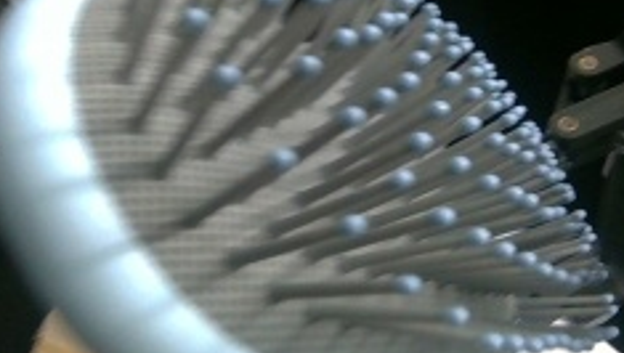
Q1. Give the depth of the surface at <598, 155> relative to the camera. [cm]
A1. Around 17.5 centimetres

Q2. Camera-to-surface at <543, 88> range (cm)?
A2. Around 118.4 centimetres

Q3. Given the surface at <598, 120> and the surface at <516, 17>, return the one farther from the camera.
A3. The surface at <516, 17>

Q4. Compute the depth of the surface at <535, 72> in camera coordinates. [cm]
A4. Around 118.8 centimetres

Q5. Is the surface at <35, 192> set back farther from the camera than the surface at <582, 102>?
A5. No

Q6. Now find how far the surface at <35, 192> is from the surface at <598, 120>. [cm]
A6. Around 16.0 centimetres

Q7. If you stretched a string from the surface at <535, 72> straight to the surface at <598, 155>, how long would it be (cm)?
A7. Around 110.1 centimetres

